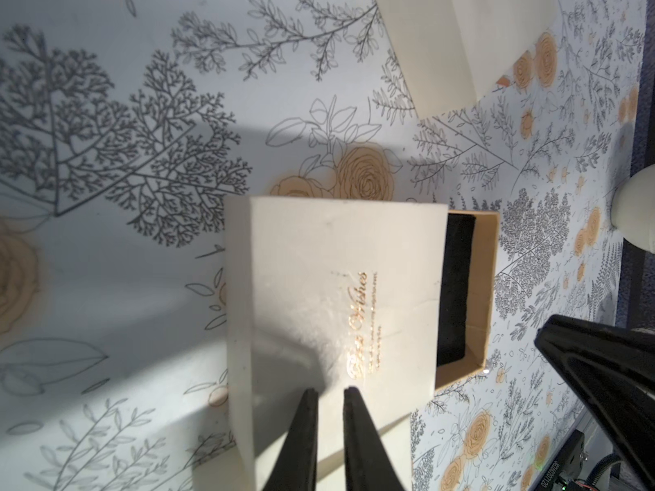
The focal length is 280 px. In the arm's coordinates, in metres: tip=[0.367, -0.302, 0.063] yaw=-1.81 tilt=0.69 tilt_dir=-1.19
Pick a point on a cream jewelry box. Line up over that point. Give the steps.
Cream jewelry box: at (333, 266)
Spot straight below the gripper: (320, 394)
Error right in the picture ≈ 0.004 m
Error up in the picture ≈ 0.042 m
Picture right, in the arm's axes = (cos(yaw), sin(yaw)) = (cos(-1.81), sin(-1.81)) = (-0.237, -0.972)
Picture up, in the arm's axes = (-sin(yaw), cos(yaw)) = (0.972, -0.237)
Move = error right · picture right + error up · picture up = 0.004 · (-0.237, -0.972) + 0.042 · (0.972, -0.237) = (0.040, -0.014) m
Goal = tip + move = (0.367, -0.302) + (0.040, -0.014) = (0.407, -0.316) m
Distance to move = √(0.040² + (-0.014)²) = 0.042 m
Lined up to begin with (within 0.02 m)? 0.042 ≥ 0.02, so no
